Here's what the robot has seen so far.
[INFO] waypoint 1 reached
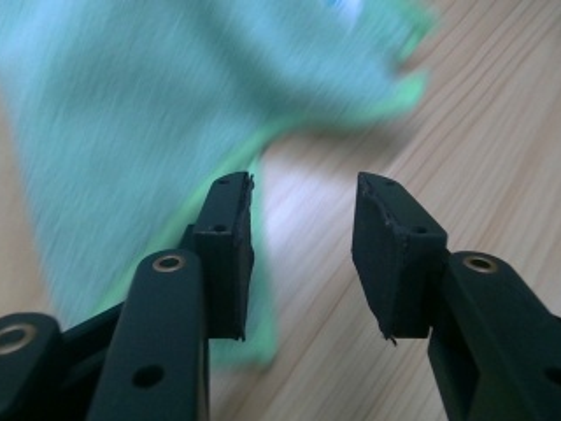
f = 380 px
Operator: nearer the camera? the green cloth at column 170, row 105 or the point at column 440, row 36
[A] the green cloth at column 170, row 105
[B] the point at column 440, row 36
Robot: A
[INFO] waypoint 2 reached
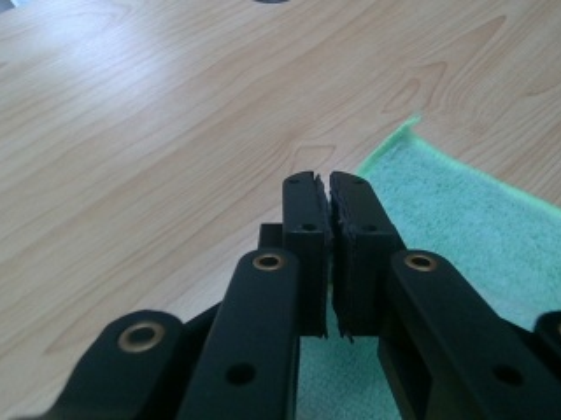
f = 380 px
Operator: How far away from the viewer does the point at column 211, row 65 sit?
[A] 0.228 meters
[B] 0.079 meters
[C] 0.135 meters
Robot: A
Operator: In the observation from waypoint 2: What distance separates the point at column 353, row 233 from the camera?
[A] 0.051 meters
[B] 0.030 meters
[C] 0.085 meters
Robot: C
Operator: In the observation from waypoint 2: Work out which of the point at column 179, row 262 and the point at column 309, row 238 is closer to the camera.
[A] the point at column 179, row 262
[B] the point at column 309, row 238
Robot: B
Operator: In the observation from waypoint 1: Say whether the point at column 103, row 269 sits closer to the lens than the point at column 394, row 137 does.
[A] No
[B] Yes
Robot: B
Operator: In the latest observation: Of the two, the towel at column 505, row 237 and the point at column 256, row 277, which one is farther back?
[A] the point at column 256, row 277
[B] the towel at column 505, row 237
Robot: B
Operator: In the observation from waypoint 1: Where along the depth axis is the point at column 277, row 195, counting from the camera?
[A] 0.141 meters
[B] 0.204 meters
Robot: A
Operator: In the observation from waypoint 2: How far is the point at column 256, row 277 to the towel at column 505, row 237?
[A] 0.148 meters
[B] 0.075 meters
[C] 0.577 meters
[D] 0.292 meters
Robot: A
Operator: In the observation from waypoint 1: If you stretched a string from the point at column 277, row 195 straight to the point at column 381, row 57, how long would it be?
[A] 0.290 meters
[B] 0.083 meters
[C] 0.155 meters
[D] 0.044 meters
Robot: B
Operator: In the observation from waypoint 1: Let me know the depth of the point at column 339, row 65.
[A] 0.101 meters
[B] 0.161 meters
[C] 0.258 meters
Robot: B
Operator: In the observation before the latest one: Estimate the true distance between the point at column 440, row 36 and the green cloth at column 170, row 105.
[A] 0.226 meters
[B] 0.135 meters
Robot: B
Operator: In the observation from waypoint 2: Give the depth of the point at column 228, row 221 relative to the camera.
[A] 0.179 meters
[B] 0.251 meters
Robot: A
